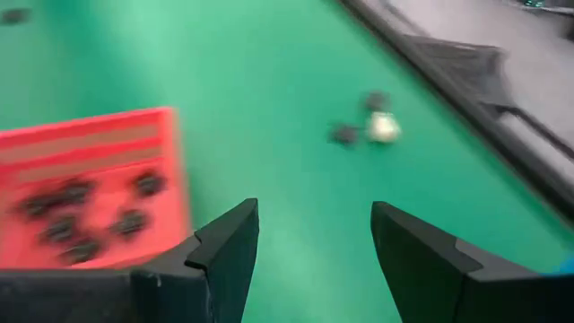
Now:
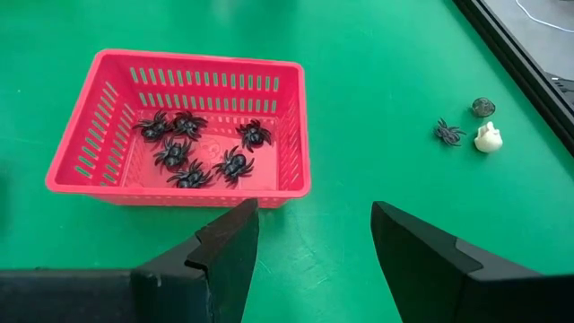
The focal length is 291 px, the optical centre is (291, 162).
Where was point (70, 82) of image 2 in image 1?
out of view
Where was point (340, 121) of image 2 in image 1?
[239, 146]
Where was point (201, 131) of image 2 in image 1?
[90, 195]
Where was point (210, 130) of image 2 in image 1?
[100, 191]
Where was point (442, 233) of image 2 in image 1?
on the gripper
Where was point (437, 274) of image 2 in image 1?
on the gripper
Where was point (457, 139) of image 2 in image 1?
[356, 135]
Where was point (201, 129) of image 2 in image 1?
[90, 193]
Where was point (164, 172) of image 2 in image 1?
[53, 249]
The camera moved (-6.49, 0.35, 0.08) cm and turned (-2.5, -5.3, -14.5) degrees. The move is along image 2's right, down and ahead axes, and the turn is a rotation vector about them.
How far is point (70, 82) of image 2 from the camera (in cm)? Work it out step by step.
Match in image 1: out of view, so can't triangulate
Estimated depth: about 26.4 cm
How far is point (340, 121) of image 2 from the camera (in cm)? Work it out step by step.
Match in image 1: (239, 146)
Lens distortion: small
With the camera's turn undone = (239, 146) rotated by (2.5, 5.3, 14.5) degrees = (273, 125)
Disparity in x = 273 - 340 = -67 px
Pixels from centre = 273 - 291 = -18 px
Depth = (focal length * move right - pixels from centre * move ahead) / disparity = (291 * (-6.49) - (-18) * 0.08) / (-67) = (-1888.59 - (-1.44)) / (-67) = -1887.15 / (-67) = 28.2 cm
